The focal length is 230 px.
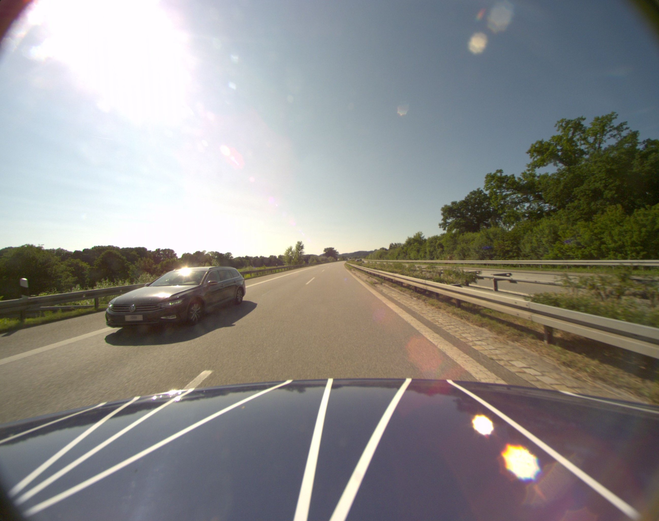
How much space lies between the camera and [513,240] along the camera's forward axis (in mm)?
25034

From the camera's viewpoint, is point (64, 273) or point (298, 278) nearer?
point (298, 278)

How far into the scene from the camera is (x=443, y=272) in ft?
27.5

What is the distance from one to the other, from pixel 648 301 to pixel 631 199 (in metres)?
36.0

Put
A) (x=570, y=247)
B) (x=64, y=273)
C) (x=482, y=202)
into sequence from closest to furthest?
(x=570, y=247) < (x=64, y=273) < (x=482, y=202)

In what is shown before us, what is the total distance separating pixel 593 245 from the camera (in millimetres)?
16495

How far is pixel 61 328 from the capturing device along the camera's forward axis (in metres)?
6.29

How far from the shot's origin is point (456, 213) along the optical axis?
202ft

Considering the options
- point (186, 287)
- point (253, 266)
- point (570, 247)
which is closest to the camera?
point (186, 287)

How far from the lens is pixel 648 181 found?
84.8ft

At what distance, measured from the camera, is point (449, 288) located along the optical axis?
6.92 meters

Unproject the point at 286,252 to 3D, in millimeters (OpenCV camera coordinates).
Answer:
(-12410, -3030, 64823)

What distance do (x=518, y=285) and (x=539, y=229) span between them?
74.0 ft

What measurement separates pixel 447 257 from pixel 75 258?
100m

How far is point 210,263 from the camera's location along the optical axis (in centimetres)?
2815

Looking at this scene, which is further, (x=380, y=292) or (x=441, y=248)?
(x=441, y=248)

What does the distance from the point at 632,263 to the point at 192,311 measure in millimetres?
22122

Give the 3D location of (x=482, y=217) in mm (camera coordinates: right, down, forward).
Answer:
(38916, -11711, 59277)

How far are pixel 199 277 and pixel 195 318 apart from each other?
1646 millimetres

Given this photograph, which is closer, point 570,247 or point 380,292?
point 380,292

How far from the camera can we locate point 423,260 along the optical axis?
42.2 metres

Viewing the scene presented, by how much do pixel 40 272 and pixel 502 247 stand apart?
75.4 meters

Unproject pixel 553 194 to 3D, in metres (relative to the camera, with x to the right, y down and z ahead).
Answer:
(28.50, -8.72, 29.66)
